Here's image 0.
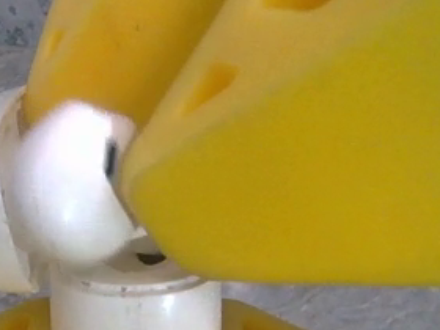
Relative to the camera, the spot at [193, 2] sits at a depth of 4 inches.
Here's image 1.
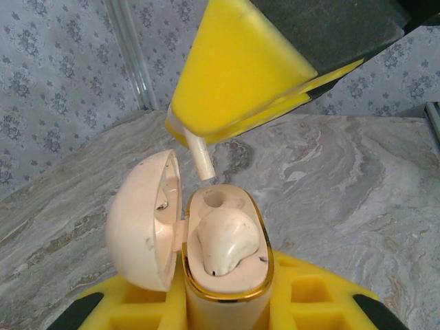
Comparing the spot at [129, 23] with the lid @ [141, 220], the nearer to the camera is the lid @ [141, 220].
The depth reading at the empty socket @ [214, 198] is 4 inches.
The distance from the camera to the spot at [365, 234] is 12 inches.
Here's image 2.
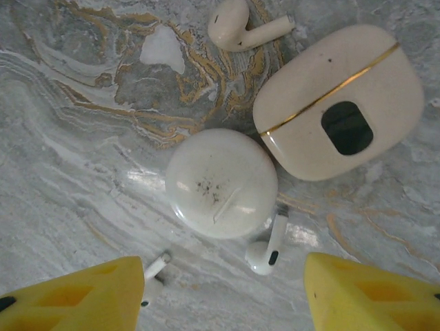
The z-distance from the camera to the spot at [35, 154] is 6 inches.
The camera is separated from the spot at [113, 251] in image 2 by 6 inches.
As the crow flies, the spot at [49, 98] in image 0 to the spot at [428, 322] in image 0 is 13 inches.
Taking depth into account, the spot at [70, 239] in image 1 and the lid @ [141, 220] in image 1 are 15 inches apart.
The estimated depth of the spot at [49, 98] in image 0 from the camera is 3 inches.
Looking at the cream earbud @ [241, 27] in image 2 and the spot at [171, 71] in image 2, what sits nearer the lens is the cream earbud @ [241, 27] in image 2.
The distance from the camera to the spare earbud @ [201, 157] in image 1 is 3 inches.
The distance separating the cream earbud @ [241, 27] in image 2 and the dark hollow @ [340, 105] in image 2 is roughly 2 inches.
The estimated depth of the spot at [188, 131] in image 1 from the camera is 3 inches.
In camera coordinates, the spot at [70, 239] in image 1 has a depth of 15 inches.
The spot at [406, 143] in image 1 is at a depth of 18 inches.
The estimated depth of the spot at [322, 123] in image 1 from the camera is 22 inches.
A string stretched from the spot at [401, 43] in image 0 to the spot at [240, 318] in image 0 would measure 2 inches.
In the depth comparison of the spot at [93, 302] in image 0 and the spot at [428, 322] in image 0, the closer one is the spot at [93, 302] in image 0.
